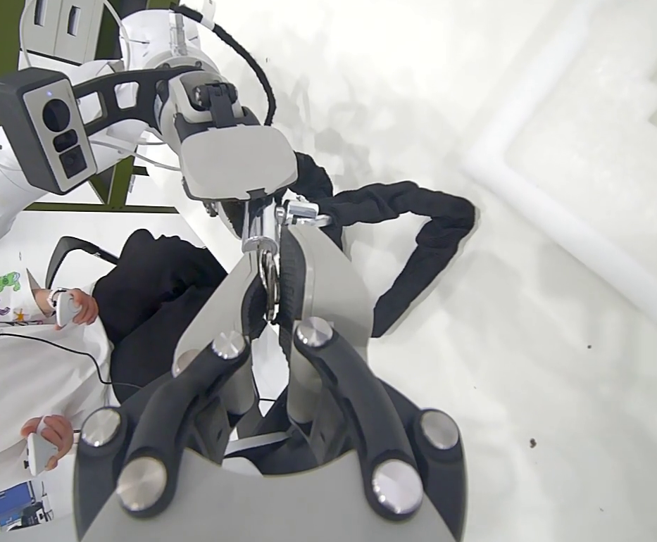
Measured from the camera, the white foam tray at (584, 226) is 0.189m away.
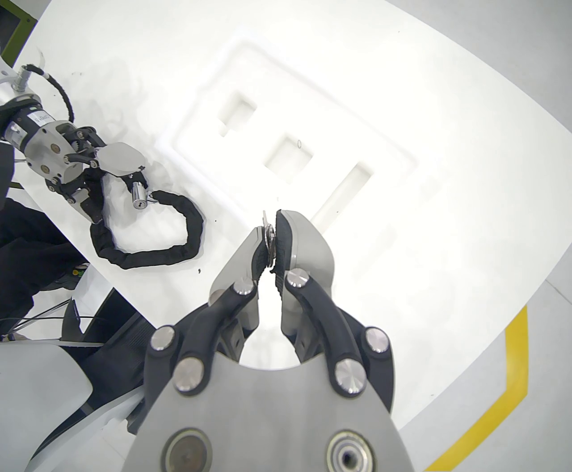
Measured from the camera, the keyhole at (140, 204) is 0.302m away.
